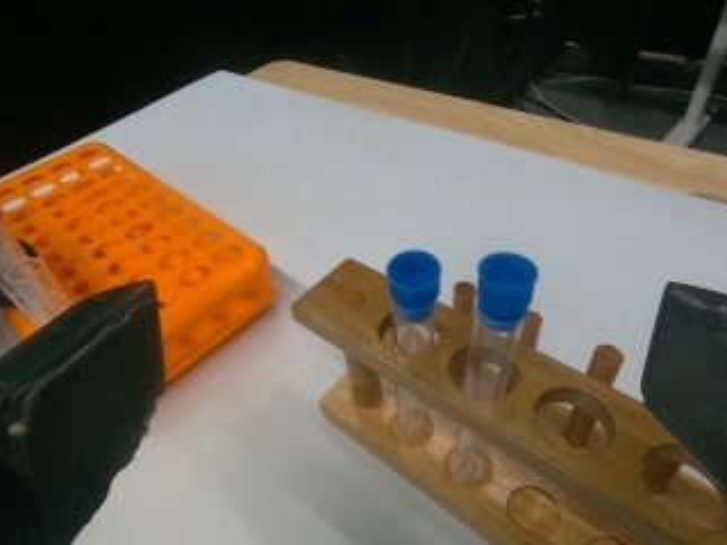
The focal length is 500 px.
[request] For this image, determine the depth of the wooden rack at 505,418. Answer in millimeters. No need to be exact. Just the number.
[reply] 149
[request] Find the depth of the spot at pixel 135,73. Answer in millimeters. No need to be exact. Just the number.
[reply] 1163
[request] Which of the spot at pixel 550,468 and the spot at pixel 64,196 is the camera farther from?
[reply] spot at pixel 64,196
